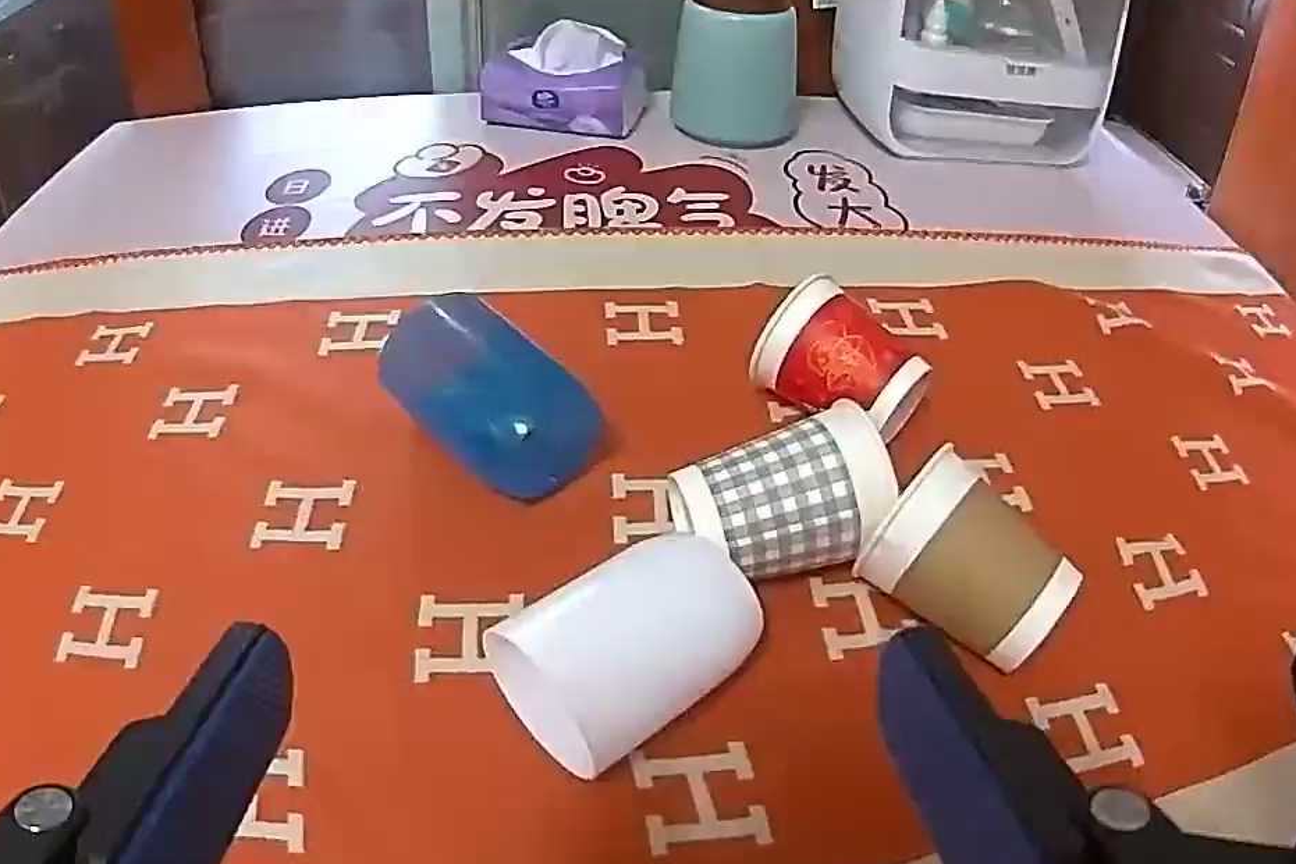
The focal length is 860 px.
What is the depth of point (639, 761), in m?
0.313
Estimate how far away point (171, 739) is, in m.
0.084
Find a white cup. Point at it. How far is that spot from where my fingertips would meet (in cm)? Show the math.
Where the fingertips would meet: pixel (589, 615), depth ~ 13.1 cm
White cup: pixel (621, 650), depth ~ 29.4 cm
Ahead = object depth - fingertip depth = 29.4 - 13.1 = 16.3 cm
Right of the fingertips ~ 1.1 cm
Down from the fingertips ~ 5.7 cm
Straight-line distance = sqrt(ahead**2 + right**2 + down**2) = sqrt(16.3**2 + 1.1**2 + 5.7**2) = 17.3 cm
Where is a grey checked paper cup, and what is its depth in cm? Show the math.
Position in the image: (791, 500)
Opposite edges: (710, 537), (890, 462)
Apparent size = sqrt((890 - 710)**2 + (537 - 462)**2) = 195 px
Actual size ~ 8.2 cm
Distance = focal length * actual size / apparent size = 860 * 8.2 / 195 = 36.2 cm
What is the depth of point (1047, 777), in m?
0.079
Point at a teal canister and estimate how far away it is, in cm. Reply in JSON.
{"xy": [737, 28], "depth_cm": 66.7}
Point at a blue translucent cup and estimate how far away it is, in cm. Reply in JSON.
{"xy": [521, 425], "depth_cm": 39.3}
